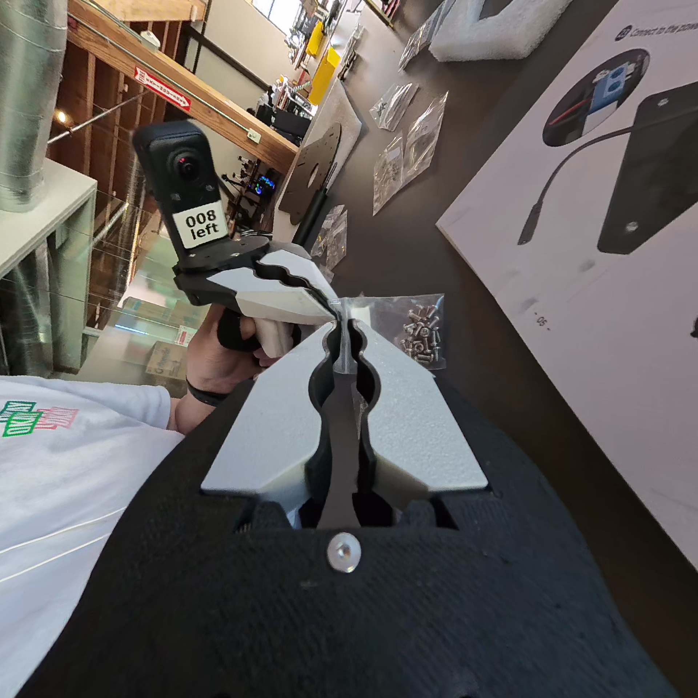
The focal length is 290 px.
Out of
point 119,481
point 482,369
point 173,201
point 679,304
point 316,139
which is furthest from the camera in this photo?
point 316,139

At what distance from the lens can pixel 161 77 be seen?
2.681 meters

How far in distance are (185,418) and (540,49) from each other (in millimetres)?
441

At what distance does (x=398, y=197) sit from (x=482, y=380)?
0.171 m

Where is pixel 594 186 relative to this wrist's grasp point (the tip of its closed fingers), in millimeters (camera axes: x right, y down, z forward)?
(87, -44, -51)

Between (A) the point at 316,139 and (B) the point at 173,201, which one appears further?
(A) the point at 316,139

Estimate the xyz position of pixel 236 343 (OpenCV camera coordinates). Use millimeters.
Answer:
(-80, -4, 210)

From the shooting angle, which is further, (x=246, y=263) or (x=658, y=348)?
(x=246, y=263)

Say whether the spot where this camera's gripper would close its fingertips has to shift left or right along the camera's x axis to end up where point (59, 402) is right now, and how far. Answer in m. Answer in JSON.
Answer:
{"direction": "left", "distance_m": 0.281}

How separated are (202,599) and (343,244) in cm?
28.7

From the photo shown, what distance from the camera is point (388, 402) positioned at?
3.42 inches

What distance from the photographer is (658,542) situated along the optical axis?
7.0cm

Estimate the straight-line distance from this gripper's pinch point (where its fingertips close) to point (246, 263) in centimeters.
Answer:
11.4

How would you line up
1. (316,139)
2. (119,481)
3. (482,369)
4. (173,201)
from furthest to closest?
(316,139), (119,481), (173,201), (482,369)

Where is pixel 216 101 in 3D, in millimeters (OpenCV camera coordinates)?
(-1296, -2419, 2864)

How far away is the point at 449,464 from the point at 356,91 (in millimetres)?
524

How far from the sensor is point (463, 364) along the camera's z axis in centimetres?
13.4

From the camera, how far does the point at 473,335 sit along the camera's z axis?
134mm

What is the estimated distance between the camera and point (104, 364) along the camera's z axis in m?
2.305

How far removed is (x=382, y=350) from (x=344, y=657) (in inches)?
3.23

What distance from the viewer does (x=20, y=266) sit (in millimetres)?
2920

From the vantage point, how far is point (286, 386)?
9.3 cm

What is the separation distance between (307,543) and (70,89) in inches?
258.52

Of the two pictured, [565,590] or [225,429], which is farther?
[225,429]

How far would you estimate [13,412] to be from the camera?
254 mm

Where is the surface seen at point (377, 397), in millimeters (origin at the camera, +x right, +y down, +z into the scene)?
(9, 15, 89)

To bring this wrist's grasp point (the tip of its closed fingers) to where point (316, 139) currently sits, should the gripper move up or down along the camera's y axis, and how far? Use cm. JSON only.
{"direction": "up", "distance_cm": 37.5}
